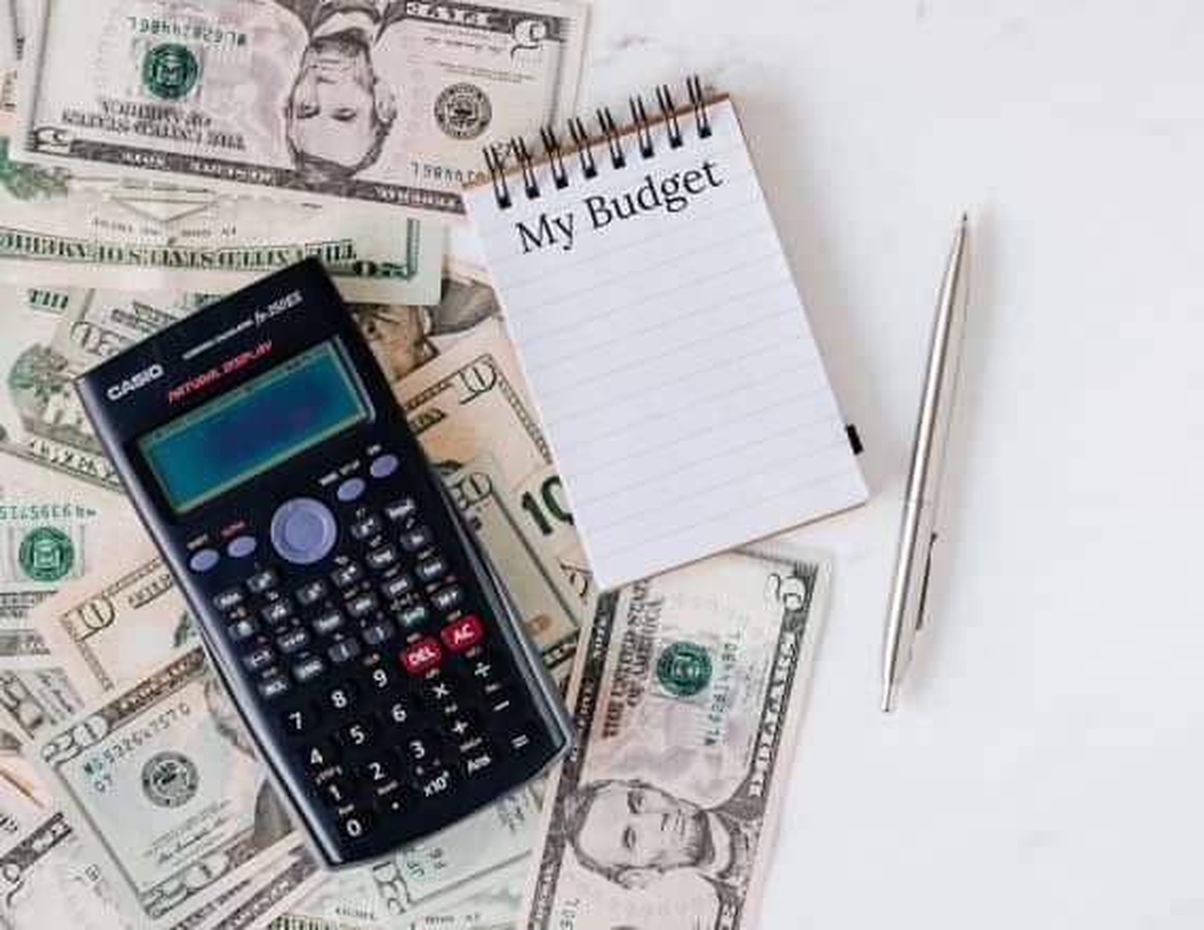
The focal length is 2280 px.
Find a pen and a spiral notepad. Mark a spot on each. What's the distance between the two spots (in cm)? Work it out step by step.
Pen: pixel (925, 469), depth ≈ 64.7 cm
Spiral notepad: pixel (664, 337), depth ≈ 64.7 cm
Gap across the image ≈ 8.3 cm
Depth gap = 64.7 − 64.7 = 0.0 cm
Distance = √(gap across the image² + depth gap²) = √(8.3² + 0.0²) = 8.3 cm
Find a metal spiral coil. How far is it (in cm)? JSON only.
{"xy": [605, 136], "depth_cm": 64.5}
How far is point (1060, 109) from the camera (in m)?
0.649
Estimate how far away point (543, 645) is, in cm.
66.1
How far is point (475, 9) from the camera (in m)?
0.654
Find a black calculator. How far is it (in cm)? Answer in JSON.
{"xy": [327, 566], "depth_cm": 63.2}
